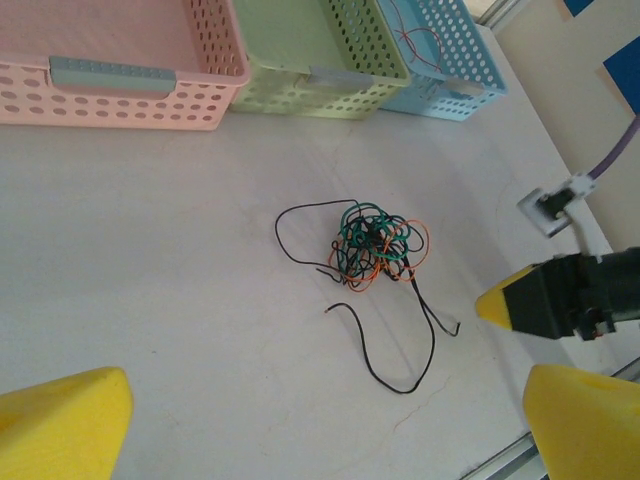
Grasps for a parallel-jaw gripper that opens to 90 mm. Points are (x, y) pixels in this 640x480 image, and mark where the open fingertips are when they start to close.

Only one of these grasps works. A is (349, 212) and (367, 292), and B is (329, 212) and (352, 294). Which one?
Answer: A

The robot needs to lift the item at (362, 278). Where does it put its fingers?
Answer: [[363, 212], [387, 286]]

